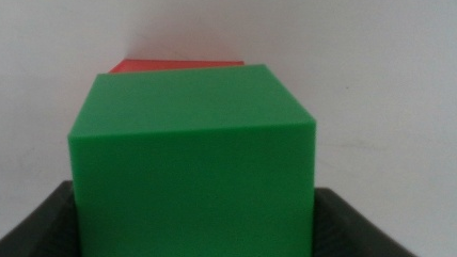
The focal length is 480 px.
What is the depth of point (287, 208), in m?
0.103
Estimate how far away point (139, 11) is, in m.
0.196
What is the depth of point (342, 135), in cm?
20.3
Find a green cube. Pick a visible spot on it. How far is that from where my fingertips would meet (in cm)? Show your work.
Where the fingertips would meet: at (194, 219), depth: about 11.9 cm
Green cube: at (192, 139), depth: about 9.8 cm
Ahead = object depth - fingertip depth = 9.8 - 11.9 = -2.1 cm
Right of the fingertips: about -0.2 cm
Down from the fingertips: about -2.2 cm
Straight-line distance = sqrt(ahead^2 + right^2 + down^2) = sqrt((-2.1)^2 + (-0.2)^2 + (-2.2)^2) = 3.0 cm
